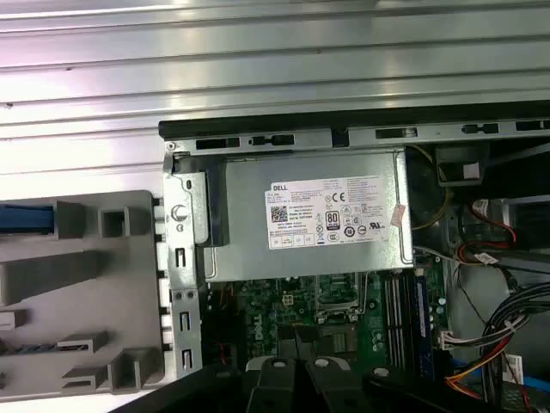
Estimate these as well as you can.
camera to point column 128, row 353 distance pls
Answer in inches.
13.8 inches.
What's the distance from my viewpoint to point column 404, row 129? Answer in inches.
8.5 inches.
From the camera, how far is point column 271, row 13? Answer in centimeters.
39.0 centimeters.
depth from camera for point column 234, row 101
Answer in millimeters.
384 millimeters.
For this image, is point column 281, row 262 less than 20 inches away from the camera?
Yes.
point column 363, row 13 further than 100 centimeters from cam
No.
